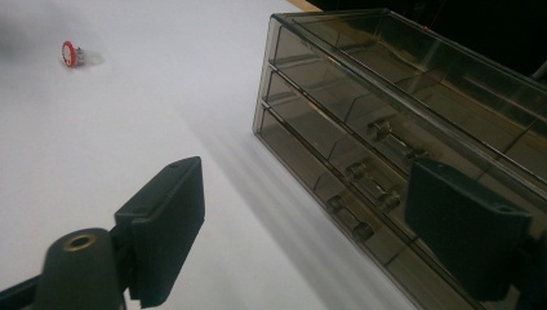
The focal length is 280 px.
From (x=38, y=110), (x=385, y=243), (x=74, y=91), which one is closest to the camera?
(x=385, y=243)

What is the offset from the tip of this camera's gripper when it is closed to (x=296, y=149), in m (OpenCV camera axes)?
(0.009, -0.011, 0.103)

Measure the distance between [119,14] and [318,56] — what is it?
33.6cm

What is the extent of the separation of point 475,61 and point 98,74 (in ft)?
1.10

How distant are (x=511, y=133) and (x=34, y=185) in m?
0.34

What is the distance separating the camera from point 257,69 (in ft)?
1.11

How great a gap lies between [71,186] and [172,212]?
16.0cm

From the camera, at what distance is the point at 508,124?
0.20m

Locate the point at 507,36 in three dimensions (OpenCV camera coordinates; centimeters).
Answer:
(110.9, -55.8, 131.8)

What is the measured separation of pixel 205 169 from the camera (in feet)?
0.72

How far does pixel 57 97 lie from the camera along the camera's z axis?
0.24 meters

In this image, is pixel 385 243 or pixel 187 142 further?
pixel 187 142

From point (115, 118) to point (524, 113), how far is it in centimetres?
31.6

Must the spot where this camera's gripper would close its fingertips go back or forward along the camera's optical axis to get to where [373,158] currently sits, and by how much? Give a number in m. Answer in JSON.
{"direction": "forward", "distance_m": 0.047}

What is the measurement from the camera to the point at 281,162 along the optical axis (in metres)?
0.23

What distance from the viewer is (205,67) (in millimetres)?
321

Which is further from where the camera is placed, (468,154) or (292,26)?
(292,26)

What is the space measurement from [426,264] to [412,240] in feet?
0.05

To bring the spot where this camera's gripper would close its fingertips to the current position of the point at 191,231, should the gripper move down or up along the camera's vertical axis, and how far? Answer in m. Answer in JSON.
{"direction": "down", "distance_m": 0.017}

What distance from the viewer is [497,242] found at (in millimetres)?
61

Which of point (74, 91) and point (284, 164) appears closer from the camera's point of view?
point (284, 164)

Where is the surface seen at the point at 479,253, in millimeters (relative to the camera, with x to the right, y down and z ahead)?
(49, 23, 66)

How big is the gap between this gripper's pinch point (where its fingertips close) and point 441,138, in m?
0.07

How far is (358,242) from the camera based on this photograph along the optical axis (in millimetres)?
190

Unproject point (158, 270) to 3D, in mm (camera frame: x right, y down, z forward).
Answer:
(-27, 27, 65)

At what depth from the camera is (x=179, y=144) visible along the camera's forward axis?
23.2cm

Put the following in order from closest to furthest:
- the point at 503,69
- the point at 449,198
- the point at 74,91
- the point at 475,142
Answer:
the point at 449,198 → the point at 475,142 → the point at 503,69 → the point at 74,91
